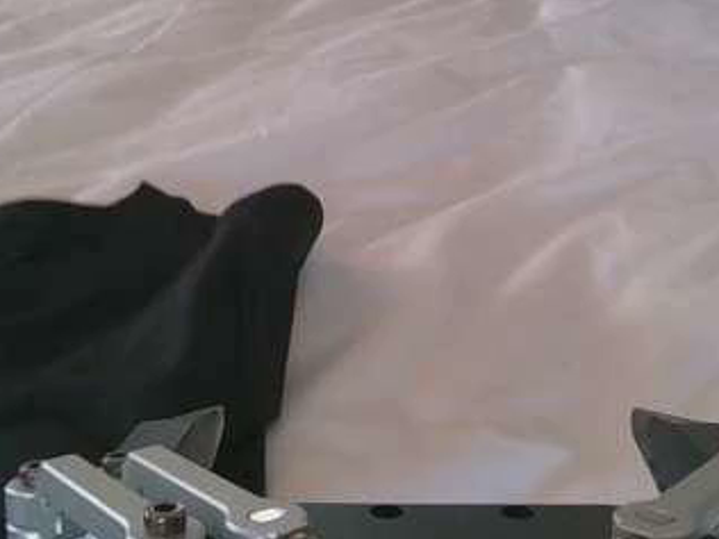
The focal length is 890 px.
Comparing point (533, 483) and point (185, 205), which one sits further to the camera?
point (185, 205)

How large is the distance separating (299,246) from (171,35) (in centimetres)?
52.7

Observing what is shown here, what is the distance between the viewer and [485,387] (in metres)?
0.354

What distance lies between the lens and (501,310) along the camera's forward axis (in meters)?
0.404

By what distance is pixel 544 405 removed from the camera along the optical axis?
1.125 ft

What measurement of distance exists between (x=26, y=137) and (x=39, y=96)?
83mm

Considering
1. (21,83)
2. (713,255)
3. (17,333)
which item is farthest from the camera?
(21,83)

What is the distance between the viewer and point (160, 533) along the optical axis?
0.130 metres

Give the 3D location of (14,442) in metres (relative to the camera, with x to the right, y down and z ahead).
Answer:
(-0.114, 0.057, 0.302)

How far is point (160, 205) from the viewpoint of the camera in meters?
0.469

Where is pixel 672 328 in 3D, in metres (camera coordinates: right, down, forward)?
(0.133, 0.025, 0.376)

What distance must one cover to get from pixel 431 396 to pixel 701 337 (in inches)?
4.64

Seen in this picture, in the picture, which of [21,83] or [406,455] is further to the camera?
[21,83]

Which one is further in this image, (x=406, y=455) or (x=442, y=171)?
(x=442, y=171)

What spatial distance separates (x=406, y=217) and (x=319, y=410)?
0.591 feet

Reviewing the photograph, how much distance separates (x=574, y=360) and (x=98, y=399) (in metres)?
0.188

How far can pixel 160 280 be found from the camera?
0.423 metres

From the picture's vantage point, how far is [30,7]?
101.7 centimetres

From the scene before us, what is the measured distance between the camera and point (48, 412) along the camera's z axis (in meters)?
0.331

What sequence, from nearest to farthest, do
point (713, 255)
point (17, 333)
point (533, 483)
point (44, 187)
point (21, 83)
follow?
point (533, 483)
point (17, 333)
point (713, 255)
point (44, 187)
point (21, 83)

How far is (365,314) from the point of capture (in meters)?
0.406

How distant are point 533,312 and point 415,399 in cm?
8.2

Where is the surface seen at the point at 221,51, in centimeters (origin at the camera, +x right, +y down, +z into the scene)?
(-12.5, -19.9, 80.6)
